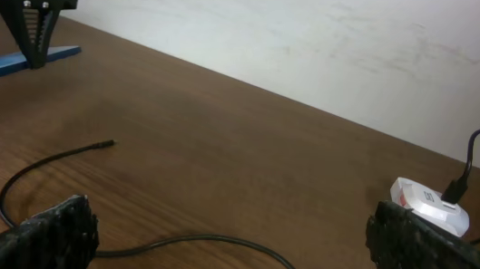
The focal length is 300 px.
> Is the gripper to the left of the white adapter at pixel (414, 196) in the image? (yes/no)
Yes
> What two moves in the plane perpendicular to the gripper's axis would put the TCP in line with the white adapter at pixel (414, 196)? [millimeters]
In the end effector's frame, pointing the fingers straight at the white adapter at pixel (414, 196) calls for a shift of 203 millimeters right and 162 millimeters down.
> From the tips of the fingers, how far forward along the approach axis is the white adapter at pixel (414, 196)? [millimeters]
The white adapter at pixel (414, 196) is 190 millimeters ahead.
